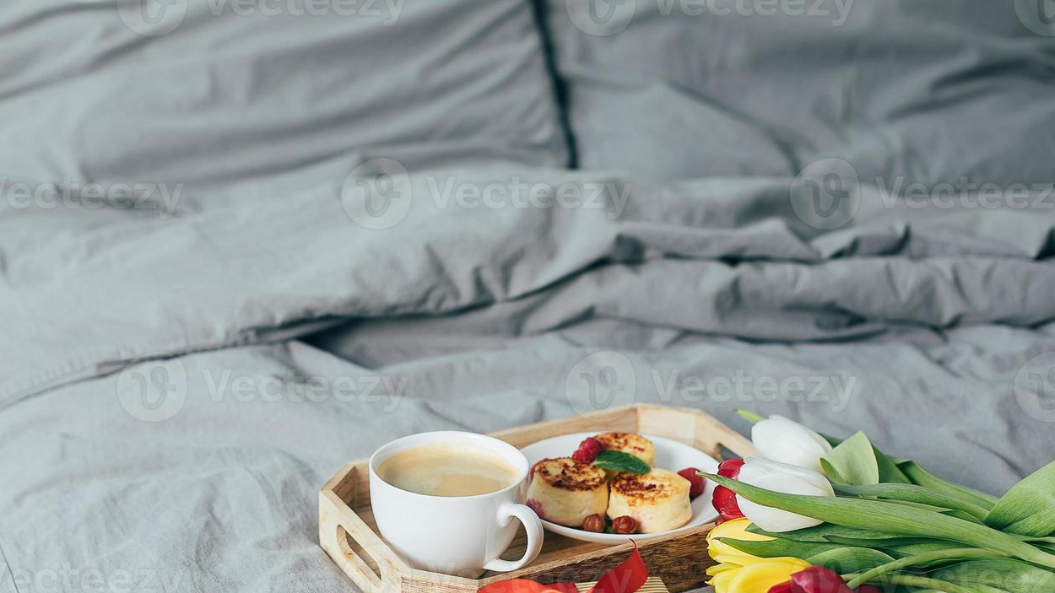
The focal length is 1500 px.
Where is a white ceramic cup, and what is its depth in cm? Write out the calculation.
Location: (455, 515)
Edge pixels: (370, 493), (542, 533)
Size in pixels = √((542 − 370)² + (533 − 493)²) = 177 px
Actual size ≈ 11.9 cm
Distance = focal length × actual size / size in pixels = 1500 × 11.9 / 177 = 100.8 cm
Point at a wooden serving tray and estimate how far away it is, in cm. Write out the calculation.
Location: (556, 557)
Edge pixels: (344, 572), (750, 453)
Size in pixels = √((750 − 344)² + (572 − 453)²) = 423 px
Actual size ≈ 29.6 cm
Distance = focal length × actual size / size in pixels = 1500 × 29.6 / 423 = 105.0 cm
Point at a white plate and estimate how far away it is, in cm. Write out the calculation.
Location: (662, 459)
Edge pixels: (530, 464), (714, 486)
Size in pixels = √((714 − 530)² + (486 − 464)²) = 185 px
Actual size ≈ 15.0 cm
Distance = focal length × actual size / size in pixels = 1500 × 15.0 / 185 = 121.6 cm
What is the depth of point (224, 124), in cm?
162.7
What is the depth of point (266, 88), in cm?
165.5
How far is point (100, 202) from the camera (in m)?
1.60
